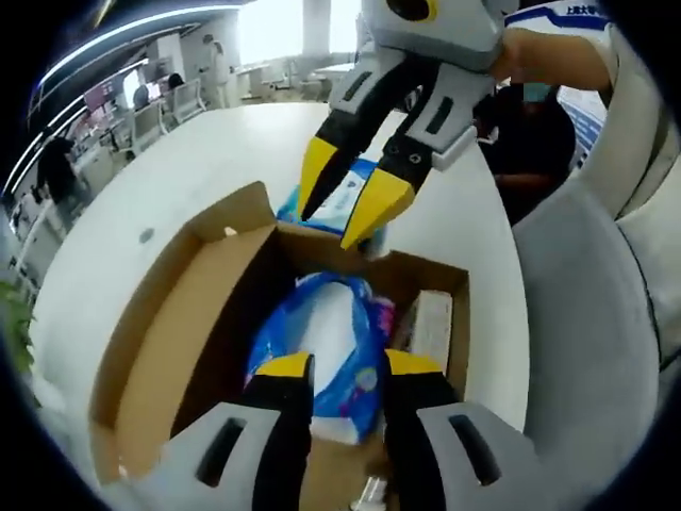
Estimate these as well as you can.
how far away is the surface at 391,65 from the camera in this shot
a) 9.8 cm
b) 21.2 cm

a)

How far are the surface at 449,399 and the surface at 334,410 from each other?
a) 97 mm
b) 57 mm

a)

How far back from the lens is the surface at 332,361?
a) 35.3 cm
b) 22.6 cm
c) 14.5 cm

c)

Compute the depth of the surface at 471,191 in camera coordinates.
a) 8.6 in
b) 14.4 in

b)

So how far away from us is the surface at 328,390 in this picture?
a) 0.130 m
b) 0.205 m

a)

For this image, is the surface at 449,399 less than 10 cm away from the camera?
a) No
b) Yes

b)

